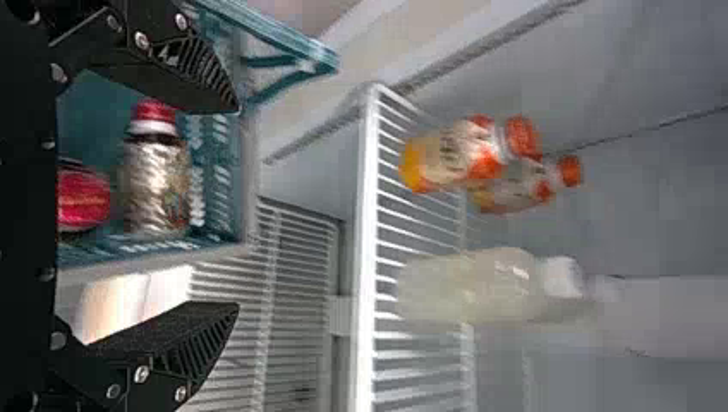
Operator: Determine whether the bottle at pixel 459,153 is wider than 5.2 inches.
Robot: No.
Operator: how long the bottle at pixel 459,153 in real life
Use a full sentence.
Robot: Physically, the bottle at pixel 459,153 is about 5.3 inches in length.
